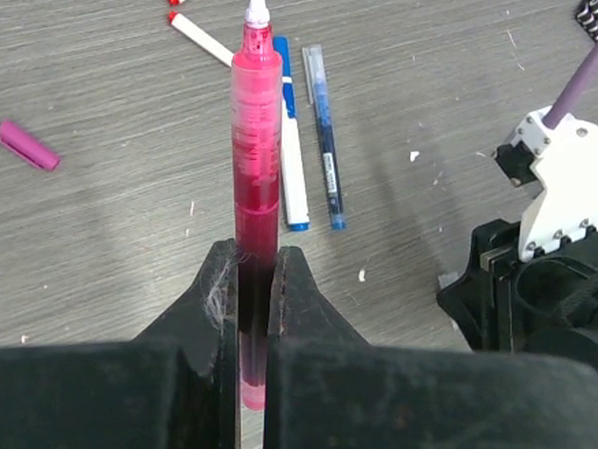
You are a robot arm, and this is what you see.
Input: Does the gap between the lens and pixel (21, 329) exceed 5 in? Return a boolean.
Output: true
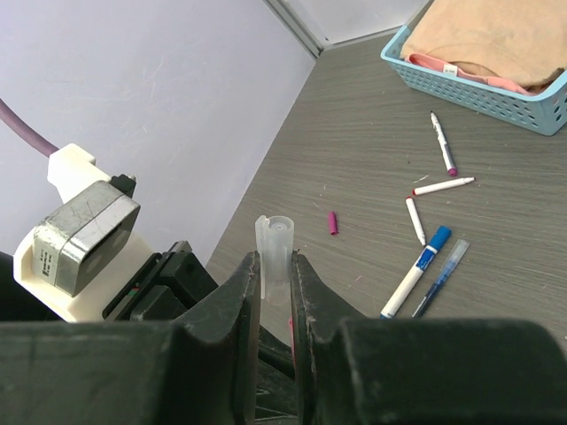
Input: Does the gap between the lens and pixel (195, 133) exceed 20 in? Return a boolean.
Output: true
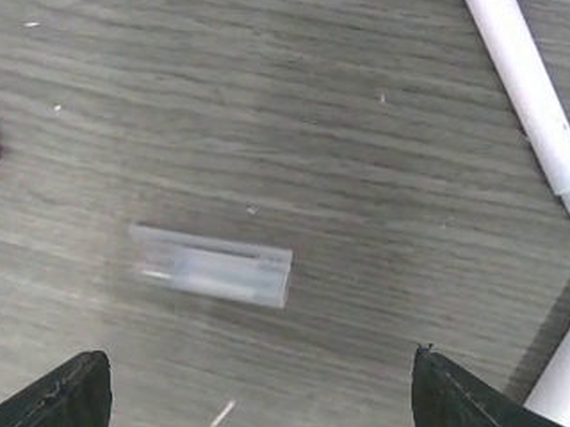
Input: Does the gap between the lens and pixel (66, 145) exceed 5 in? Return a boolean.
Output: true
